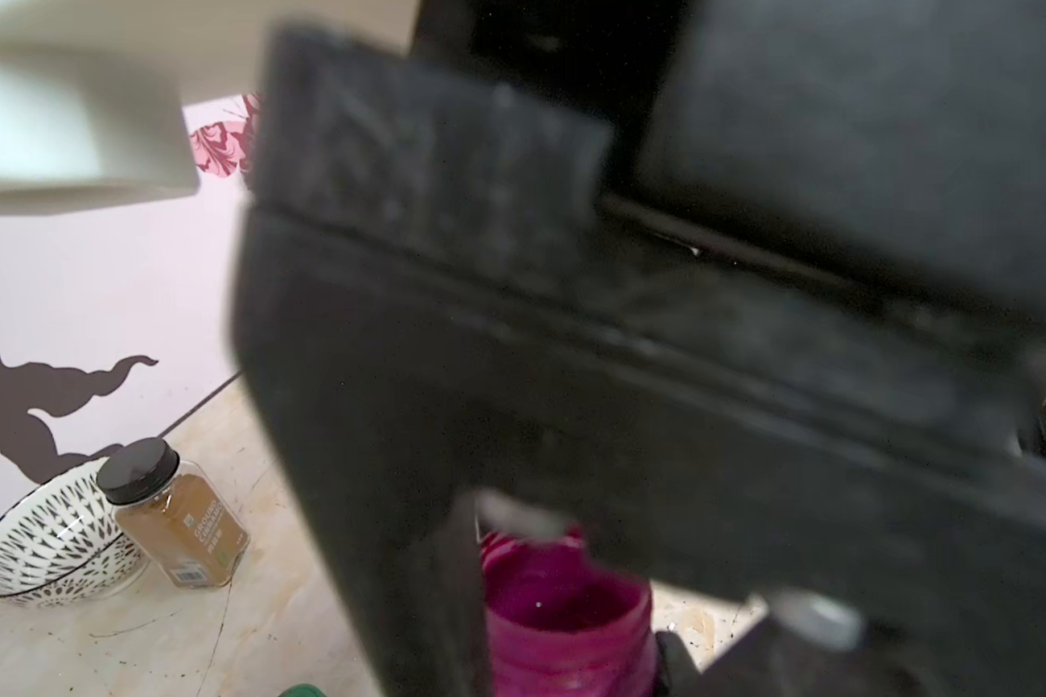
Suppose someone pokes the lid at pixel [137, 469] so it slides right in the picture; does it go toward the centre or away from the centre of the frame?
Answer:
toward the centre
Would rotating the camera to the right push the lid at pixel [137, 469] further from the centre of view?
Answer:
yes
